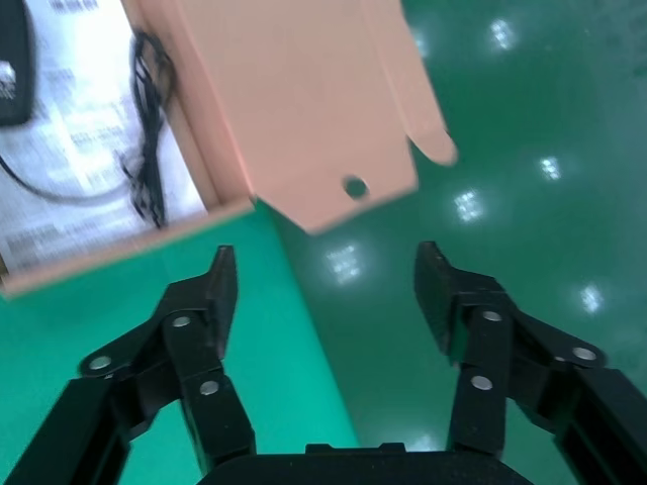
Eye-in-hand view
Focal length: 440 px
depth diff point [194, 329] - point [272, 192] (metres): -0.25
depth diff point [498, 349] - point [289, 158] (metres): -0.27
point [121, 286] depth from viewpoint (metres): 0.33
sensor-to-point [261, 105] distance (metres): 0.36
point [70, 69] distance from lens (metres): 0.33
